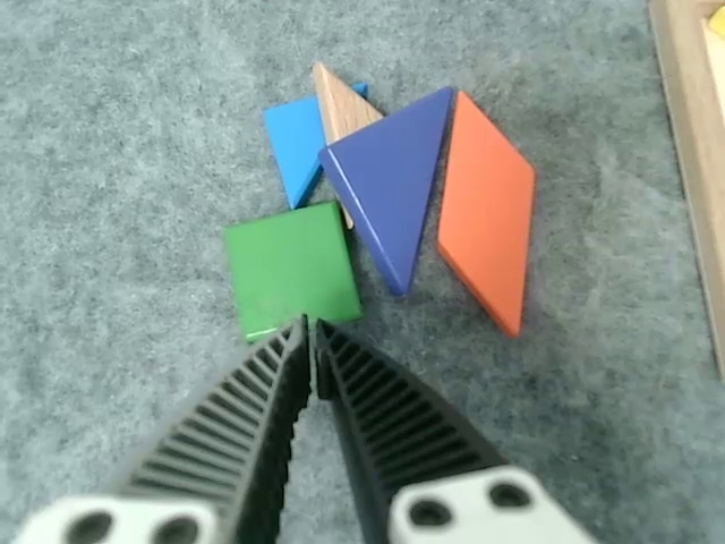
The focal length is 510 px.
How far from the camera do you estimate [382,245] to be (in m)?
0.140

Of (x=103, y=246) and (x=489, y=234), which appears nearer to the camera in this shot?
(x=489, y=234)

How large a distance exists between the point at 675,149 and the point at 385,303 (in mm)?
97

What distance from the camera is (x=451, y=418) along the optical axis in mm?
91

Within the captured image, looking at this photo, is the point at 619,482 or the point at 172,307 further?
the point at 172,307

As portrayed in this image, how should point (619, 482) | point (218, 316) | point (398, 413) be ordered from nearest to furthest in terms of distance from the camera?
1. point (398, 413)
2. point (619, 482)
3. point (218, 316)

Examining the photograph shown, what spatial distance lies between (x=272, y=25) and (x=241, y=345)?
0.358 ft

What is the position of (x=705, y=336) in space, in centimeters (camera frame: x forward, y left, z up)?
(14.0, -9.4, -1.7)

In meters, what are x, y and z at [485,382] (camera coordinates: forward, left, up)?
(0.144, -0.035, -0.030)

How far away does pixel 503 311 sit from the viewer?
13.8cm

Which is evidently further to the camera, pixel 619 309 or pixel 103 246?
pixel 103 246

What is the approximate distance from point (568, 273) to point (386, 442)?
0.087m

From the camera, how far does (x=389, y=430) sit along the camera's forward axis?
9.1 centimetres

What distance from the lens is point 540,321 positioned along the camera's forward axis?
0.146m

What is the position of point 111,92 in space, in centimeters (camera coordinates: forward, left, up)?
(17.7, 8.6, 6.3)

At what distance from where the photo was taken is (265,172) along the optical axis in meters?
0.165

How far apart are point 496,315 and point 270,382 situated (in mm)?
65

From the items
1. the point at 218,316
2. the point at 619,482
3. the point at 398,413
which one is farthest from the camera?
the point at 218,316

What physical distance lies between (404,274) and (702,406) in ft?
0.285

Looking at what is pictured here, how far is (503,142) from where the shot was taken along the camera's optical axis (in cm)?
14.8

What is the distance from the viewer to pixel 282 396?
102mm

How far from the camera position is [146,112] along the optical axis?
17.4 cm

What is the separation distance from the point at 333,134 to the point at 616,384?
106mm
